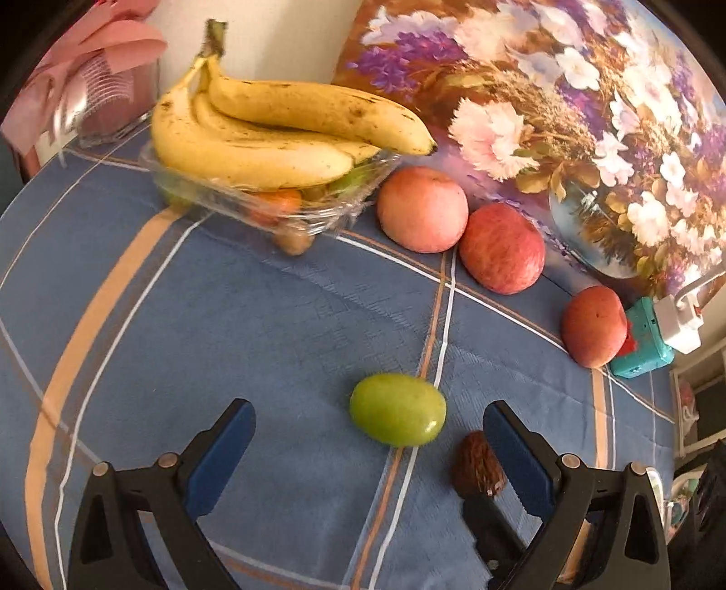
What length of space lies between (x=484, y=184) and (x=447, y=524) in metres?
0.265

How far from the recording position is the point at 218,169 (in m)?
0.129

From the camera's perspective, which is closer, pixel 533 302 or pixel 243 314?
pixel 243 314

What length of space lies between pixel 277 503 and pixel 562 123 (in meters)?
0.332

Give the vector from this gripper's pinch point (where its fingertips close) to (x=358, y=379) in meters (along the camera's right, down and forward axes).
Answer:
(-0.005, 0.000, 0.025)

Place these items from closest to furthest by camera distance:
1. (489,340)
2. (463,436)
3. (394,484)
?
(394,484)
(463,436)
(489,340)

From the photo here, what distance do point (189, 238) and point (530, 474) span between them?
0.228 meters

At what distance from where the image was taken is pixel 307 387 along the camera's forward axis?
0.478ft

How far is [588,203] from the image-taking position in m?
0.187

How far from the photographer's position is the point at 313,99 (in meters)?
0.130

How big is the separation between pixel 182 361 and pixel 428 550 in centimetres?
17.9

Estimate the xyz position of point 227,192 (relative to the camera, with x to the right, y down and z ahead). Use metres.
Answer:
(-0.079, -0.071, 0.131)

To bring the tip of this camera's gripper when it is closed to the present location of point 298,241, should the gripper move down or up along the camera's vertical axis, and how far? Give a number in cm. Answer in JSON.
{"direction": "up", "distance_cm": 8.3}

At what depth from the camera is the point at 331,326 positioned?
6.49 inches

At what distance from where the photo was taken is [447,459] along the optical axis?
14.7 centimetres

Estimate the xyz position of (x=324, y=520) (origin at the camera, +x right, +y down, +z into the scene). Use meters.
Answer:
(-0.022, 0.105, 0.116)

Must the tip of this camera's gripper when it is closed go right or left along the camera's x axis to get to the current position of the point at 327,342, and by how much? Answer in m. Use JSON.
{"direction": "left", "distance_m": 0.023}

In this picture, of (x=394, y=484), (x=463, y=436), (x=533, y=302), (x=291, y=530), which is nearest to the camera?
(x=291, y=530)

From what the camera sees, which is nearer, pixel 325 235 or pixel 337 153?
pixel 337 153

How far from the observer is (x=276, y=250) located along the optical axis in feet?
0.584

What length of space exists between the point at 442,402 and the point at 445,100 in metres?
0.224

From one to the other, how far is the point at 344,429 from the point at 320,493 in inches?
1.50

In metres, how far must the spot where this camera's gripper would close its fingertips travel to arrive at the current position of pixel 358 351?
0.036

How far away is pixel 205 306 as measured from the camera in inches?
5.83

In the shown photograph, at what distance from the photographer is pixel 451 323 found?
0.618ft

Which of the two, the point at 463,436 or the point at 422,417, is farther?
the point at 463,436

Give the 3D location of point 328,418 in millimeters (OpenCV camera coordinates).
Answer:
(-21, 53, 142)
